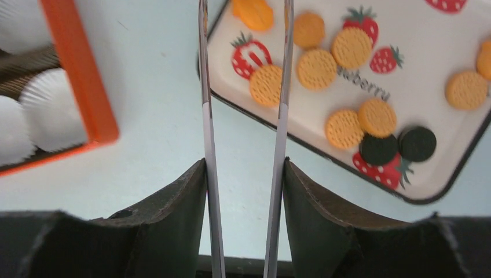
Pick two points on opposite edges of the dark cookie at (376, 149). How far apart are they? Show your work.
Actual size ~ 4.7 cm
Edge pixels: (359, 149), (397, 150)
Size in the image = sqrt((397 - 359)**2 + (150 - 149)**2) = 38 px
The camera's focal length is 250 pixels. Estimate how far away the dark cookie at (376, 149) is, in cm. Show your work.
Distance from the camera = focal length * actual size / size in the image = 250 * 4.7 / 38 = 30.9 cm
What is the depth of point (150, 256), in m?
0.061
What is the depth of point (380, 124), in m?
0.290
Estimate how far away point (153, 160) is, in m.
0.309
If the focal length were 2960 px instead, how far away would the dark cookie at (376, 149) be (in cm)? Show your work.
Distance from the camera = focal length * actual size / size in the image = 2960 * 4.7 / 38 = 366.1 cm
